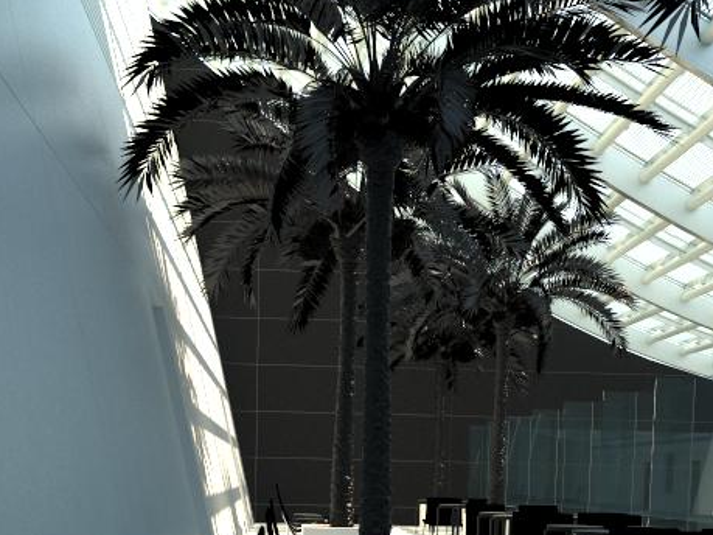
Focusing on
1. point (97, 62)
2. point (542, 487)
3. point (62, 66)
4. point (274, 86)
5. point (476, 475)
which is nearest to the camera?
point (62, 66)

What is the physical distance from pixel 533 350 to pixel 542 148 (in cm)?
2401

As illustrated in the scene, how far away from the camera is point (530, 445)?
94.1ft

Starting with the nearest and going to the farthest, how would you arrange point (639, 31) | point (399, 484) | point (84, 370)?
point (84, 370) → point (639, 31) → point (399, 484)

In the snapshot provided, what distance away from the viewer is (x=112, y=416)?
8.38m

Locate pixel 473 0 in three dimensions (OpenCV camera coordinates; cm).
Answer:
(91, -200, 1154)

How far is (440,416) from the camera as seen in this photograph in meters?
33.7

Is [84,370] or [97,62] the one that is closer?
[84,370]

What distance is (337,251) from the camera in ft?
60.0

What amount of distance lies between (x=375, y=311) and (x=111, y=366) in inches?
150

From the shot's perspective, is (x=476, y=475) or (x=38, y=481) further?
(x=476, y=475)

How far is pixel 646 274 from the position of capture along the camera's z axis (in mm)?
30710

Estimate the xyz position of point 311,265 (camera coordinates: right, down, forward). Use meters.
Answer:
(-0.64, -0.02, 19.86)

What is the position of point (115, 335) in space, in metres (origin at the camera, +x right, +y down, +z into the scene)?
(-1.70, 0.46, 9.74)

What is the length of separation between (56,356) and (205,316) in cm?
2512

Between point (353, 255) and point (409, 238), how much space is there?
76 centimetres

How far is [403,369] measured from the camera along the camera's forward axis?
121 feet

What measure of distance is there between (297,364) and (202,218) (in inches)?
718

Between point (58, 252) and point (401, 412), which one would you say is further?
point (401, 412)

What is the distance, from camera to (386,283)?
1241 centimetres

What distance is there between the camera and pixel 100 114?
1296cm

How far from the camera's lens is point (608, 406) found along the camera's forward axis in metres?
20.3

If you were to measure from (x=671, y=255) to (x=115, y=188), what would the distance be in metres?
18.9
